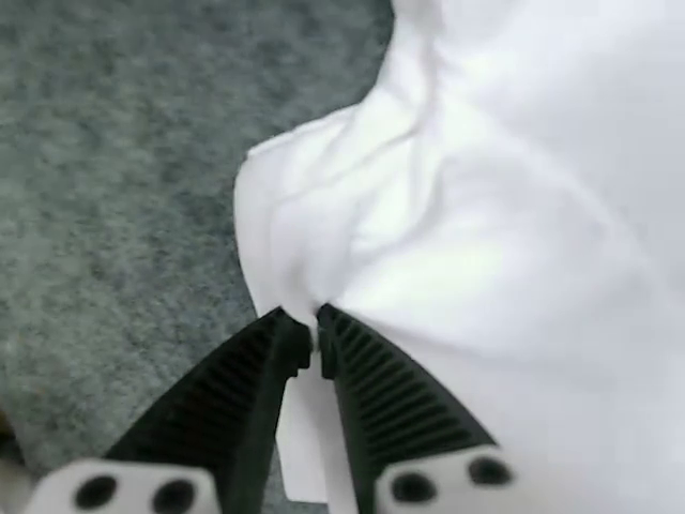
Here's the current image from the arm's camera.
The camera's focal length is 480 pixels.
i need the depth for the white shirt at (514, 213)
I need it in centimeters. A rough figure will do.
Approx. 10 cm.
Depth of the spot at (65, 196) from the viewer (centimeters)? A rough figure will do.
Approx. 11 cm.
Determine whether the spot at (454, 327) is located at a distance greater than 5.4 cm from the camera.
Yep.
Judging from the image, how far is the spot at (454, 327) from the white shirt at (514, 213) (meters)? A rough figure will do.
Approx. 0.03 m.
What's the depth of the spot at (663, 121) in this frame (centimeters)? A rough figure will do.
Approx. 9 cm.
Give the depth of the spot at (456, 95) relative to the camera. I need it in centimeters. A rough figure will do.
Approx. 9 cm.
